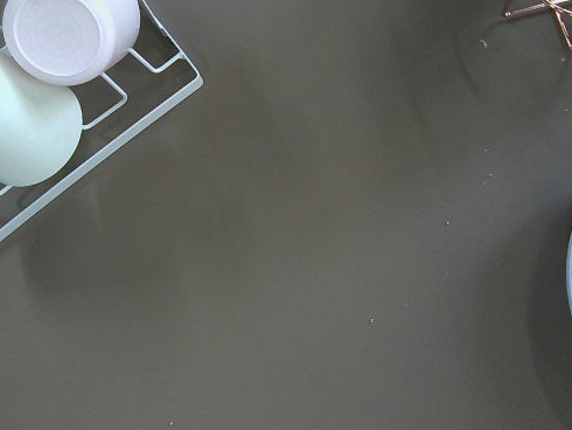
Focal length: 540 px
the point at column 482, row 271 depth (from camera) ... 39.8 cm
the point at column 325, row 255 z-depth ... 40.9 cm
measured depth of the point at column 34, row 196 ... 43.5 cm
